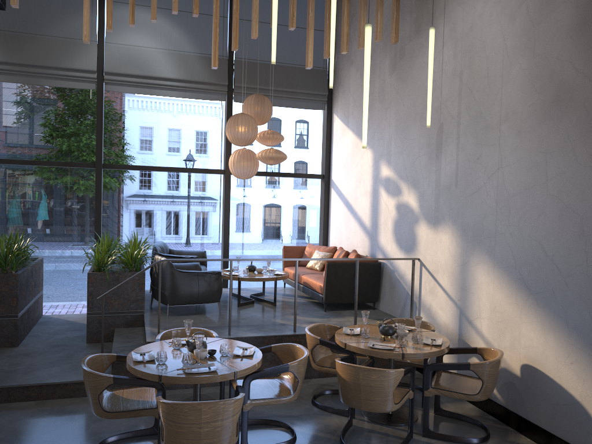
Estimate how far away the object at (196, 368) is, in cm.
383.8
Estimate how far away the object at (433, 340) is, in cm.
481.3
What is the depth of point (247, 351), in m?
4.295
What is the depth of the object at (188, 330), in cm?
445.7
